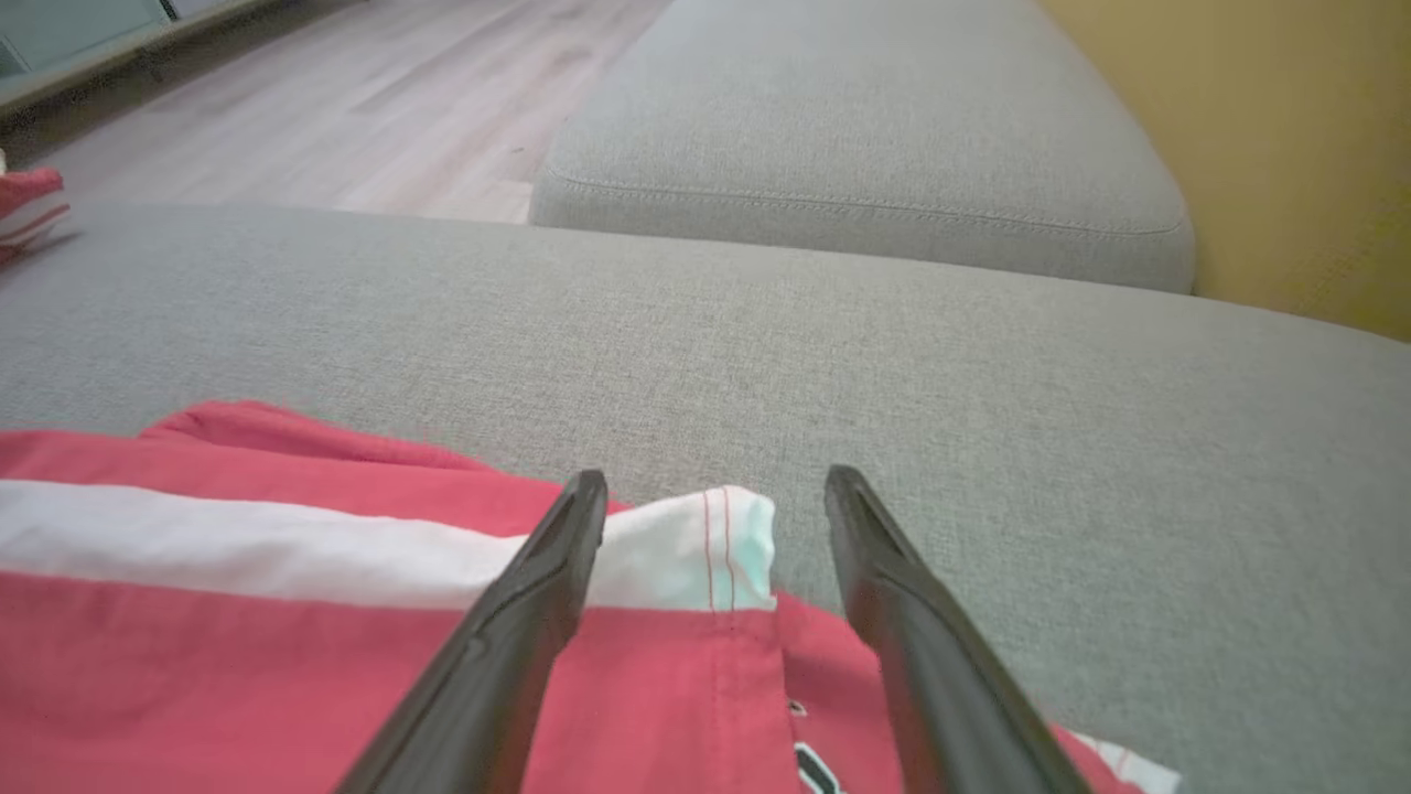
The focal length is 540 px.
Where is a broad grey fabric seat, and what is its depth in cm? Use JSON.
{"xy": [889, 128], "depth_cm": 42.6}
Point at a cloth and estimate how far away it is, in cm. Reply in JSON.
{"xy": [251, 553], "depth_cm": 12.1}
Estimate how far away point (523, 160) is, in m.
1.192
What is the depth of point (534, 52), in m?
1.680
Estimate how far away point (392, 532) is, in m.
0.128
